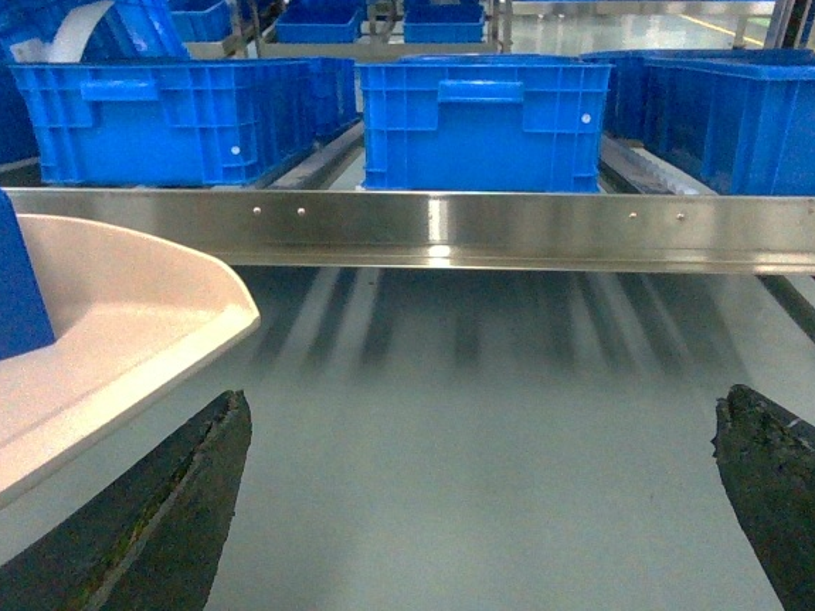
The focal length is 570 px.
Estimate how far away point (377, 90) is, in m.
0.723
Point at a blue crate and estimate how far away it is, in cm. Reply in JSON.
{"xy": [479, 122], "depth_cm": 72.6}
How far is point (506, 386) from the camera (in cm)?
96.2
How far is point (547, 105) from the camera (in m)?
0.709
